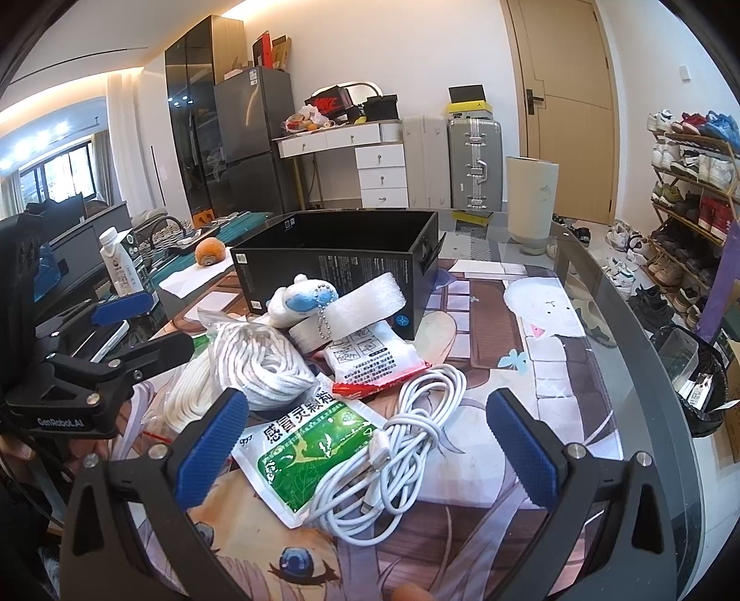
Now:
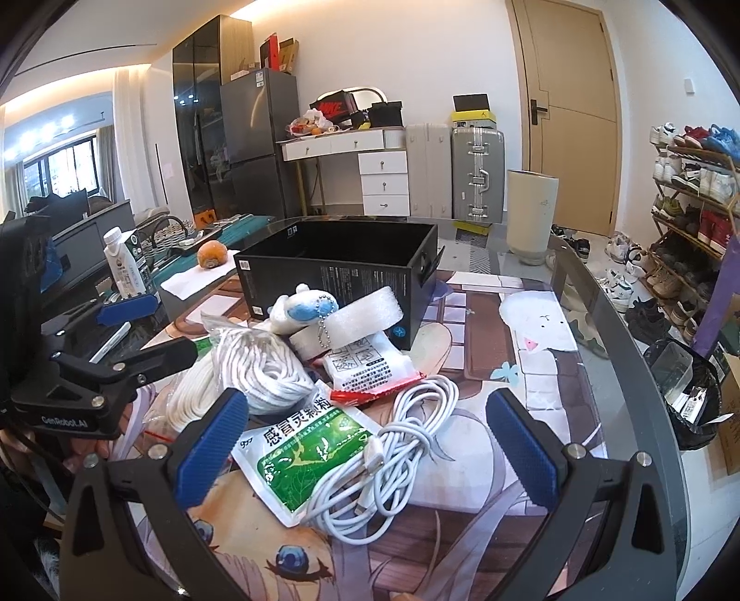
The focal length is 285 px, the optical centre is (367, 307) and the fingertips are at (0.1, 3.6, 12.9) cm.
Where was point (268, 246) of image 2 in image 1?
[265, 239]
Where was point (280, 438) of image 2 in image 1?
[281, 434]
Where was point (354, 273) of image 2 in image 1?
[354, 262]
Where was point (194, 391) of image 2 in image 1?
[192, 389]
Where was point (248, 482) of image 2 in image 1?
[249, 482]
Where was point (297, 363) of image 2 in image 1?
[297, 356]
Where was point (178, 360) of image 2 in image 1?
[174, 354]
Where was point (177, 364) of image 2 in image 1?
[173, 359]
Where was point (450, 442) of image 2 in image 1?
[458, 434]
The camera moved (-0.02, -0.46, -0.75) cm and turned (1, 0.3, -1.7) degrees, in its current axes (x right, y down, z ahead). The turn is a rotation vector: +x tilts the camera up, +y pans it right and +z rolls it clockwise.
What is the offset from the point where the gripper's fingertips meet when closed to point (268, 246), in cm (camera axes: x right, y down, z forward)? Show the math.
Match in image 1: (265, 239)
Lens distortion: small
Without the rotation = (265, 239) rotated by (-1, -0.3, 1.7) degrees = (266, 241)
Shift in y = 241 − 246 = -5 px, too small to triangulate
Depth by eye ≈ 30.0 cm
Right of the camera ≈ -11.0 cm
Down from the camera ≈ -6.8 cm
From the fingertips = (right, down, depth) − fingertips = (-11.0, -6.8, 30.0) − (0.1, 3.6, 12.9) = (-11.1, -10.4, 17.1) cm
Is that point where the fingertips would close? no
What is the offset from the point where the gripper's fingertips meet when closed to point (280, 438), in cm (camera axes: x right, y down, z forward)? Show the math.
Match in image 1: (281, 434)
Lens distortion: too large to triangulate
Depth by eye ≈ 15.1 cm
Right of the camera ≈ -5.2 cm
Down from the camera ≈ 7.8 cm
From the fingertips = (right, down, depth) − fingertips = (-5.2, 7.8, 15.1) − (0.1, 3.6, 12.9) = (-5.3, 4.2, 2.2) cm
Is that point where the fingertips would close? no
